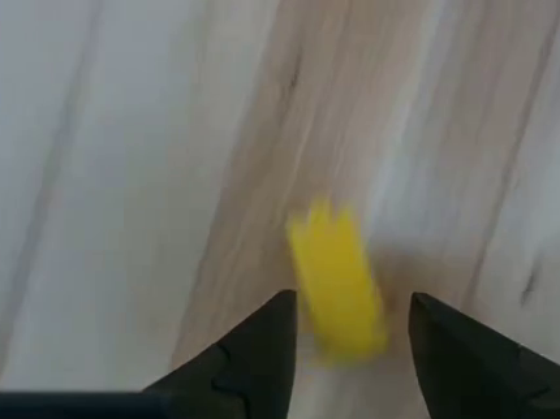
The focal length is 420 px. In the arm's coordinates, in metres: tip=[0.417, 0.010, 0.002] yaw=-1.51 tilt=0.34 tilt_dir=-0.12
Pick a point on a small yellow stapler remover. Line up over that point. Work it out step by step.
Small yellow stapler remover: pixel (335, 289)
Where the gripper would land: (354, 308)
Error right in the picture ~ -0.005 m
Error up in the picture ~ 0.005 m
Picture right, in the arm's axes = (cos(yaw), sin(yaw)) = (cos(-1.51), sin(-1.51)) = (0.061, -0.998)
Picture up, in the arm's axes = (-sin(yaw), cos(yaw)) = (0.998, 0.061)
Move = error right * picture right + error up * picture up = -0.005 * (0.061, -0.998) + 0.005 * (0.998, 0.061) = (0.005, 0.005) m
Goal = tip + move = (0.417, 0.010) + (0.005, 0.005) = (0.422, 0.015) m
Length of the move = sqrt(0.005**2 + 0.005**2) = 0.007 m
Lined up before moving (within 0.02 m)? 0.007 < 0.02, so yes
